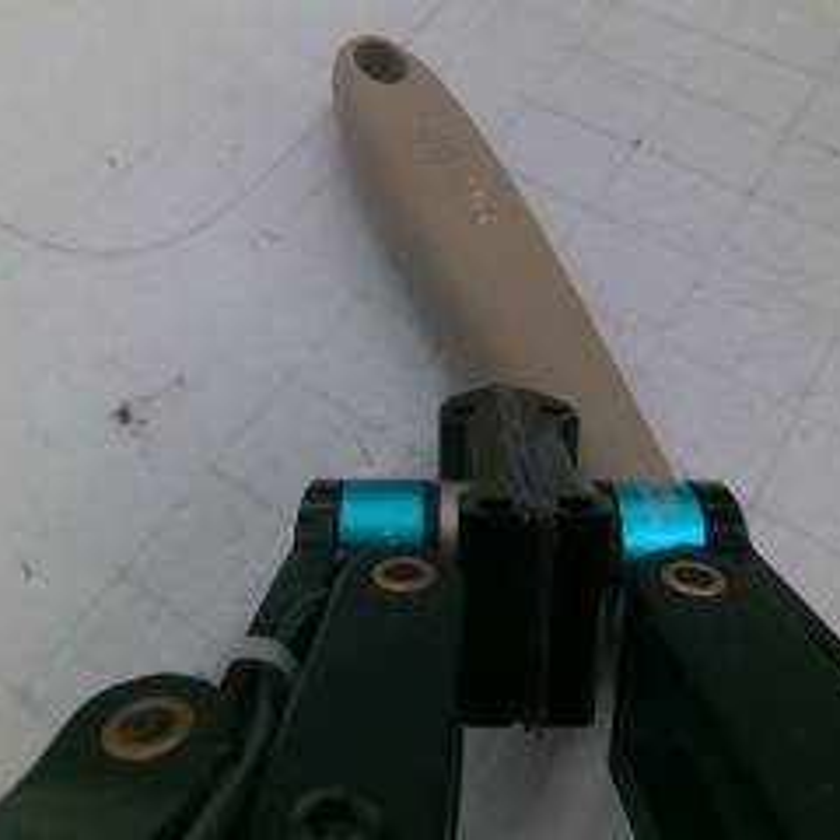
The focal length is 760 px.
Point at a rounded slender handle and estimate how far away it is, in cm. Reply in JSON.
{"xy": [467, 236], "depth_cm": 10.5}
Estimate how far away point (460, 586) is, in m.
0.066
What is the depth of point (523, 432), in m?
0.086
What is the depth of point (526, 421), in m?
0.087
